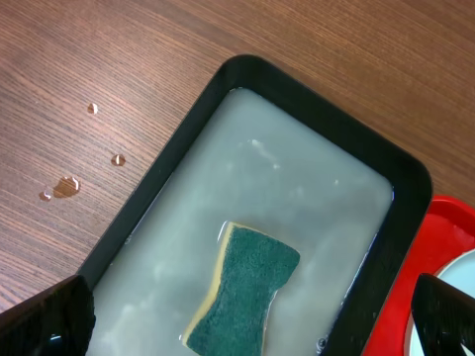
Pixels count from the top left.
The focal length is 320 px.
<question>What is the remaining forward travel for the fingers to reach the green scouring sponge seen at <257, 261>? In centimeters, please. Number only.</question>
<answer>10.6</answer>
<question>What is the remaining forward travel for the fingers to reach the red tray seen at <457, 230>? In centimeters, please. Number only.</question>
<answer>16.4</answer>
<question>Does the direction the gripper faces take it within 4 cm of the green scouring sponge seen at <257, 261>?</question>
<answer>No</answer>
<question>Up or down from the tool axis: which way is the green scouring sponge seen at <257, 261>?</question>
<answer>down</answer>
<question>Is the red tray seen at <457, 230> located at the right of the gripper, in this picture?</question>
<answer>Yes</answer>
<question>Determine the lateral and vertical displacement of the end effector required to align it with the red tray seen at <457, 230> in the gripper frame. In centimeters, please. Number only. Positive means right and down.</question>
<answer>(18.3, 9.4)</answer>
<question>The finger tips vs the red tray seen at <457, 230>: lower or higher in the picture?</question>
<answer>Lower</answer>
